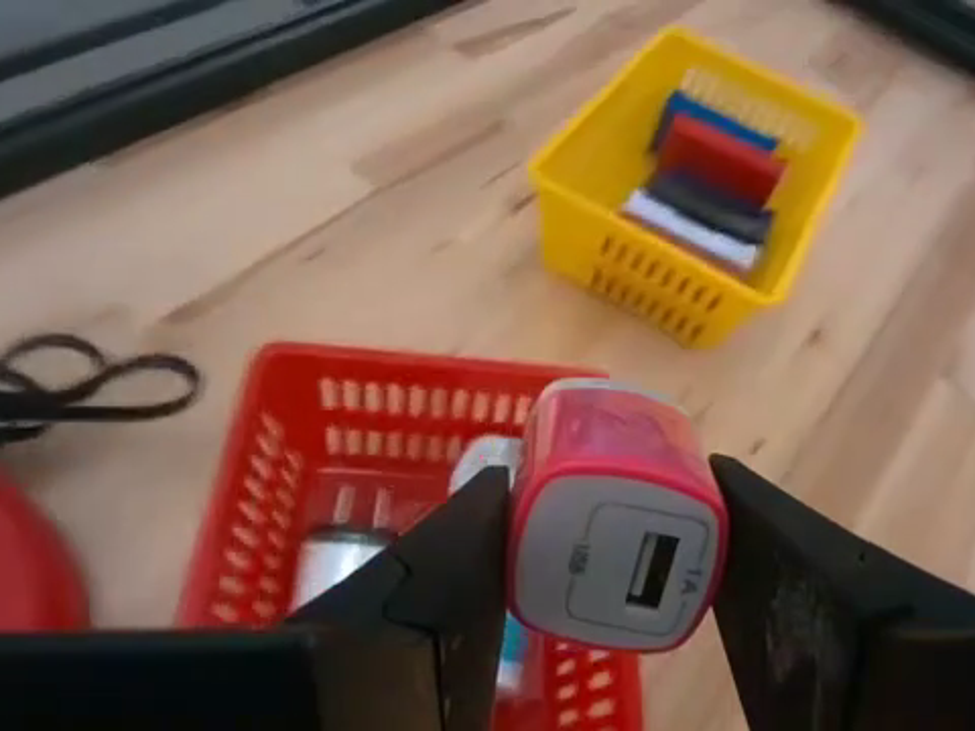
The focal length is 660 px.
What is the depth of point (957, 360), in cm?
32.7
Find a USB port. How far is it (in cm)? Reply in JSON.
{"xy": [636, 579], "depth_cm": 8.7}
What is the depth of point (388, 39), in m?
0.39
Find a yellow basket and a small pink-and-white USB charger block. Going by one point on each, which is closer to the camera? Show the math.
Yellow basket: at (695, 173), depth ≈ 33.8 cm
Small pink-and-white USB charger block: at (604, 439), depth ≈ 9.0 cm
Comparison: 9.0 < 33.8
Closer to the camera: small pink-and-white USB charger block
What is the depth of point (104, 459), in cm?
22.8
